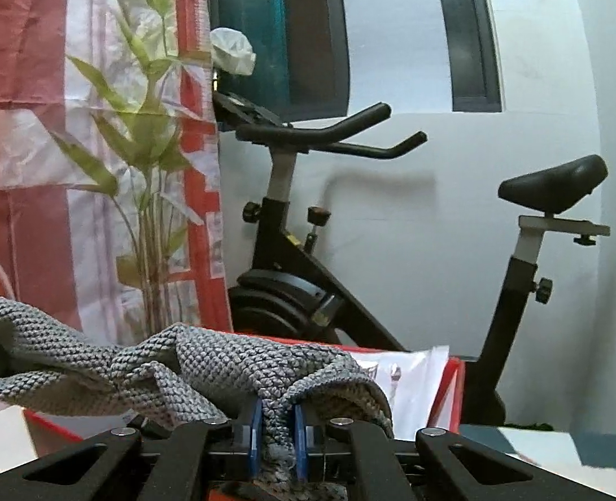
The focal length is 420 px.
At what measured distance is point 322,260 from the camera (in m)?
1.290

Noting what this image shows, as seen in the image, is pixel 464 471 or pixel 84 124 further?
pixel 84 124

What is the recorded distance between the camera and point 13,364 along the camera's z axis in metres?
0.155

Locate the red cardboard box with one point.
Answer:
[447, 388]

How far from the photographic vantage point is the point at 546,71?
0.952 meters

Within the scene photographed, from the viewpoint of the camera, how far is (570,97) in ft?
3.073

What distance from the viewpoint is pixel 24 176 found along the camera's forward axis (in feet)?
1.702

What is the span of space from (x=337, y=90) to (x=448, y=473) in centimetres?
141.9

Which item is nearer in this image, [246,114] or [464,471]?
[464,471]

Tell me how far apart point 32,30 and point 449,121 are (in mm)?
1012

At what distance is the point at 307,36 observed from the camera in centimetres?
143.4

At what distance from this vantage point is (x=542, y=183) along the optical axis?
72.9 centimetres

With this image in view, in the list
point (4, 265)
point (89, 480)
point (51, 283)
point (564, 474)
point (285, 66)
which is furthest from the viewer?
point (285, 66)

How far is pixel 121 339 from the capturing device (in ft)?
2.325

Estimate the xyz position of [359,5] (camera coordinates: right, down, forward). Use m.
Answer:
(0.190, -0.860, 1.293)

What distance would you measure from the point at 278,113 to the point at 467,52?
0.695 metres

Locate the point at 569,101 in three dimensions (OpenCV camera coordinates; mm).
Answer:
(712, -425, 938)

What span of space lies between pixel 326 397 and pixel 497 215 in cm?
108.4
